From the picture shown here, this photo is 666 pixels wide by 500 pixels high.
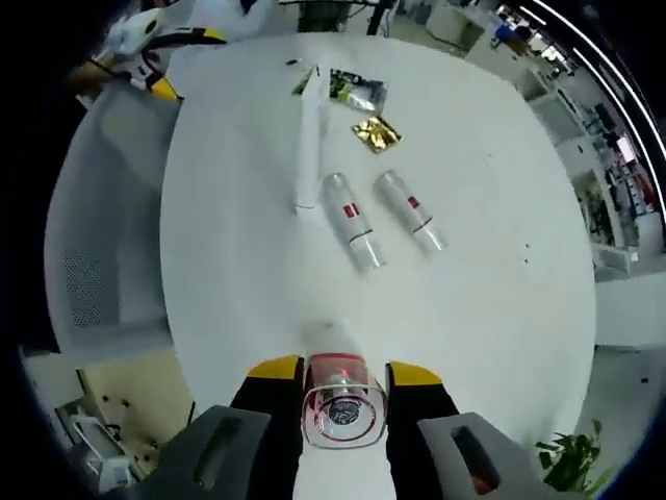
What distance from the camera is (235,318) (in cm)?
22.9

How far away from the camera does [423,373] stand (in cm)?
9.0

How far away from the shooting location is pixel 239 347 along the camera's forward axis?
0.225 meters

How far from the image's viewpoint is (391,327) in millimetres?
260

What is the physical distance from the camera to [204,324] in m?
0.220

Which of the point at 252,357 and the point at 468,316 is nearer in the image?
the point at 252,357

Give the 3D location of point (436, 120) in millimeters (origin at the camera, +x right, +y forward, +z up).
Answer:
(177, 341, 275)

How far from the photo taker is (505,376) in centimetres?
28.2

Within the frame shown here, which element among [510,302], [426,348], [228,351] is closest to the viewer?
[228,351]

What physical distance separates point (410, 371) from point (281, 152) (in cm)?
29.7

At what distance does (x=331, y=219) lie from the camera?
268 millimetres

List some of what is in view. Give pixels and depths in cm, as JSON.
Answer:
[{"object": "gold packet", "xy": [376, 133], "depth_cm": 30.2}, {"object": "green packet", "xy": [357, 89], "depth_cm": 31.5}, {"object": "white bottle", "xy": [335, 401], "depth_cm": 7.7}, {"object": "white table", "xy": [500, 313], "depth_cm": 29.6}, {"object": "tall white tube", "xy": [309, 141], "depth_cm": 12.2}]

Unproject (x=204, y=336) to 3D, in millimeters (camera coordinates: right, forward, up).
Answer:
(-173, 217, -93)

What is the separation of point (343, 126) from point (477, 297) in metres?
0.333

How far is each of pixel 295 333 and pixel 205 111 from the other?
396 mm

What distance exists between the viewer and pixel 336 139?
29.0cm

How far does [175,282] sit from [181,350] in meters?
0.088

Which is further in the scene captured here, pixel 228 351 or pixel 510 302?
pixel 510 302
